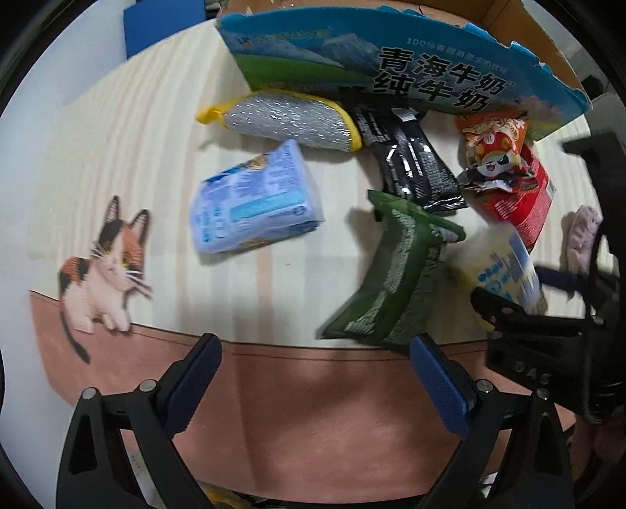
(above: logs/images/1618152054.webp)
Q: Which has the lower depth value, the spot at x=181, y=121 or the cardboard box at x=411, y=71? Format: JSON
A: {"result": "cardboard box at x=411, y=71"}
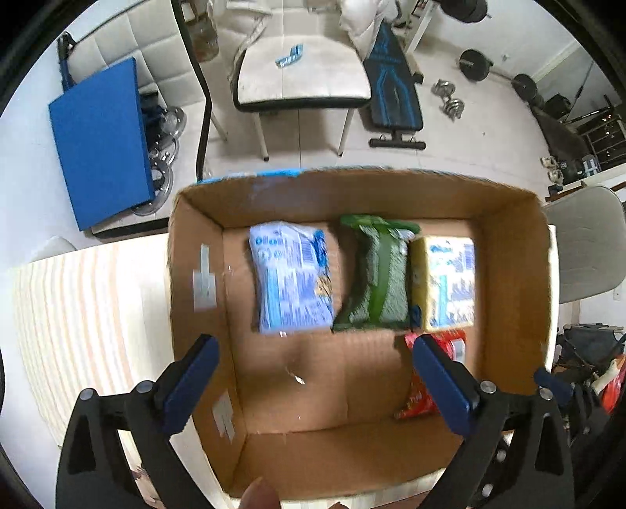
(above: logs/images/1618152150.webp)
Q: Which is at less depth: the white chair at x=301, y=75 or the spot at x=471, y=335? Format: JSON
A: {"result": "spot at x=471, y=335"}
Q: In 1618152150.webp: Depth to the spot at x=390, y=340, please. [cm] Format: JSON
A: {"result_cm": 23.4}
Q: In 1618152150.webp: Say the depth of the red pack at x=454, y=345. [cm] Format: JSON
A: {"result_cm": 21.0}
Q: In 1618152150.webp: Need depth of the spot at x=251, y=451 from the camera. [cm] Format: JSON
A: {"result_cm": 18.1}
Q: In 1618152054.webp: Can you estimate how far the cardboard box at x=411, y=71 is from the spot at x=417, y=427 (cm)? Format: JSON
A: {"result_cm": 27.5}
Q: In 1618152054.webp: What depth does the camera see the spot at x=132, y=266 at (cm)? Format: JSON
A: {"result_cm": 18.1}
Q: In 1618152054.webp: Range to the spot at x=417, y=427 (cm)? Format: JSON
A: {"result_cm": 16.5}
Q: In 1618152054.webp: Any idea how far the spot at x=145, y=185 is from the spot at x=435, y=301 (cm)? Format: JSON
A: {"result_cm": 27.7}
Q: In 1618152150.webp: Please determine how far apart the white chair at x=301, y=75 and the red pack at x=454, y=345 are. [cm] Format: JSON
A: {"result_cm": 74.6}
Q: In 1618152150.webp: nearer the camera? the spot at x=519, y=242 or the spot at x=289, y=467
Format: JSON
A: {"result": "spot at x=289, y=467"}
